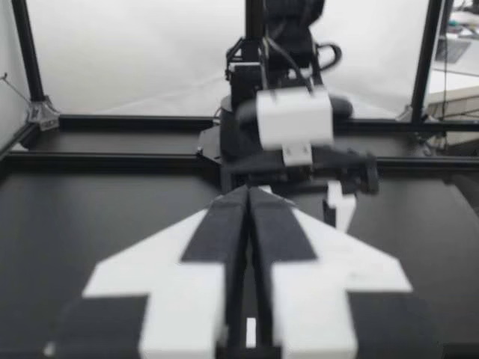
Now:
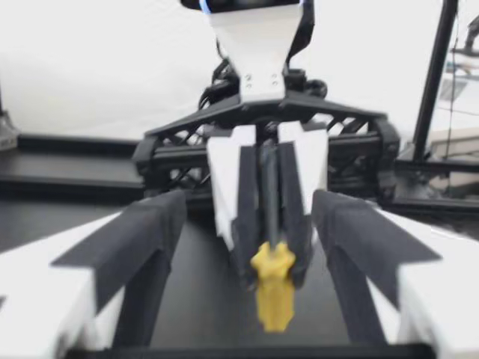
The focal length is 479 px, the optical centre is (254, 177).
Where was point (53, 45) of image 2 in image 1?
[84, 34]
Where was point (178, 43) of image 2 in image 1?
[195, 24]
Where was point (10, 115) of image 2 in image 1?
[51, 99]
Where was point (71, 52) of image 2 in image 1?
[100, 39]
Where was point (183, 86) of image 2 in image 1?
[201, 63]
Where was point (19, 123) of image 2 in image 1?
[58, 105]
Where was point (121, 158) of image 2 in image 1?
[151, 133]
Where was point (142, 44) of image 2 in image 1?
[163, 27]
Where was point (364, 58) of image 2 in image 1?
[364, 31]
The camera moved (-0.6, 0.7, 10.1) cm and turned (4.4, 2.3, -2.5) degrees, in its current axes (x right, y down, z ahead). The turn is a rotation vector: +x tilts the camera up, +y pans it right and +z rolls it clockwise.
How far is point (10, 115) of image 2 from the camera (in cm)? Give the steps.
Same point in image 1: (51, 99)
Lens distortion: small
Without the rotation = (51, 99) rotated by (-4.4, -2.3, 2.5) degrees = (33, 126)
Disparity in x = 33 - 10 = 23 px
Pixels from centre = 33 - 254 = -221 px
Depth = (focal length * move right - pixels from centre * move ahead) / disparity = (479 * (-0.6) - (-221) * 10.1) / 23 = (-287.4 - (-2232.1)) / 23 = 1944.7 / 23 = 84.6 cm
